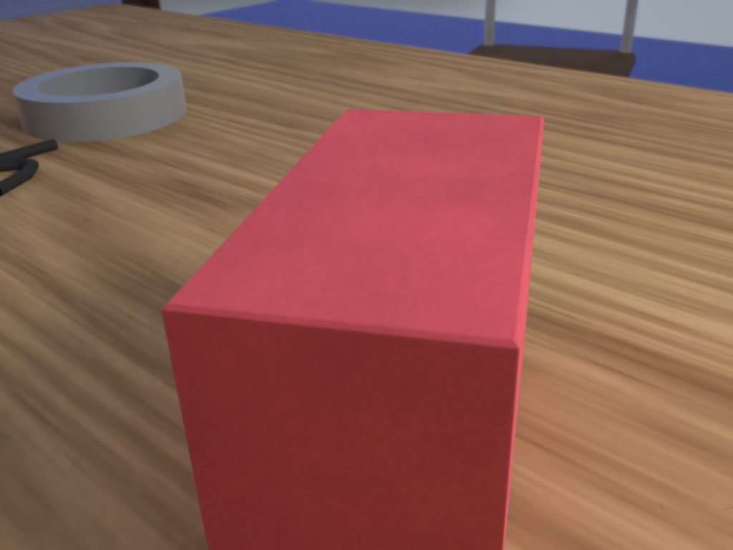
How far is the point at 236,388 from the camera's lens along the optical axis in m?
0.12

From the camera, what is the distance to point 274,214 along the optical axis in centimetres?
14.3

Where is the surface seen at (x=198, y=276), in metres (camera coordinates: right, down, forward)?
(-0.028, 0.000, 0.122)

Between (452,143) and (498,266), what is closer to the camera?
(498,266)

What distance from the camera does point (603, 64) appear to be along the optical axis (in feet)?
6.08

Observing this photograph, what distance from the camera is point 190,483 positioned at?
7.40 inches

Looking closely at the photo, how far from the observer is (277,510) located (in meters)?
0.13

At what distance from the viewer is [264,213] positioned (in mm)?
144

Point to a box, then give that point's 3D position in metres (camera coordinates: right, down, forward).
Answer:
(366, 341), at (0.000, 0.010, 0.107)

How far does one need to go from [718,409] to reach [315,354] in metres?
0.15

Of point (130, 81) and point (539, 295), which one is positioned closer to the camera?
point (539, 295)

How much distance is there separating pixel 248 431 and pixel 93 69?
451mm

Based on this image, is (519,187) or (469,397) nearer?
(469,397)

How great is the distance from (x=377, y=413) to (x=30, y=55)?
26.51 inches

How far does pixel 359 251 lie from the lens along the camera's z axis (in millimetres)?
128

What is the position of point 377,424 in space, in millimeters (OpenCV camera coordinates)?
(2, 23, 115)

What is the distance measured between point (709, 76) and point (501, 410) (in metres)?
3.89

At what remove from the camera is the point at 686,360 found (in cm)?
22.8
